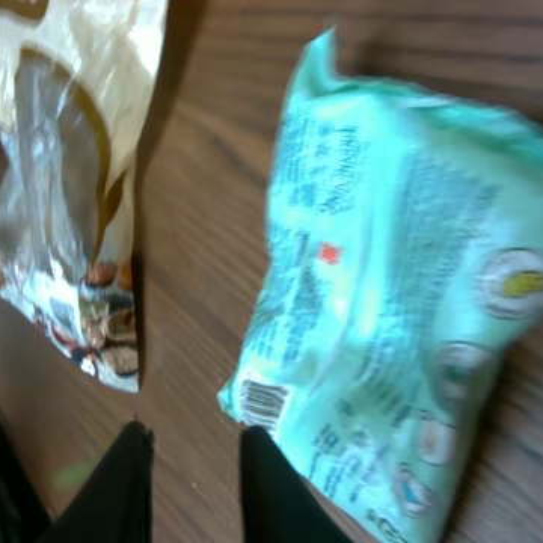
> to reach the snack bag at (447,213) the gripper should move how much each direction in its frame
4.5 centimetres right, 4.2 centimetres up and 1.7 centimetres forward.
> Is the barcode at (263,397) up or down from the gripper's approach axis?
Down.
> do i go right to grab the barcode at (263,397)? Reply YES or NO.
YES
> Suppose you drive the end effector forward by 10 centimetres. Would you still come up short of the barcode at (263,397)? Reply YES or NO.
NO
